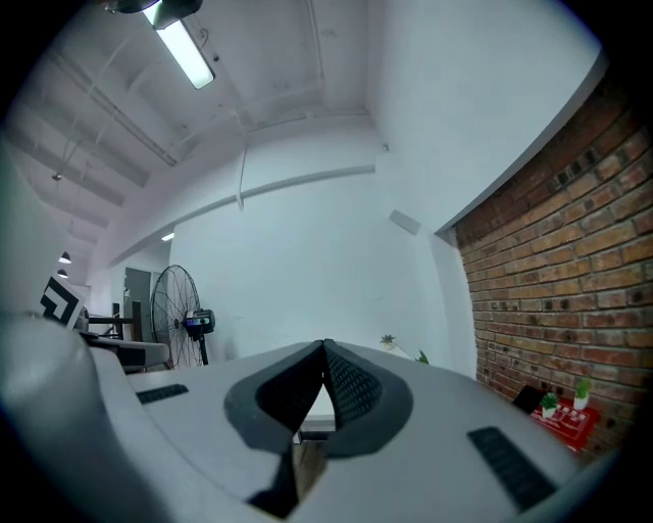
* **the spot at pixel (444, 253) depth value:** 80.9 cm
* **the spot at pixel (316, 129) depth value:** 127.9 cm
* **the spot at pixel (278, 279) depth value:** 103.8 cm
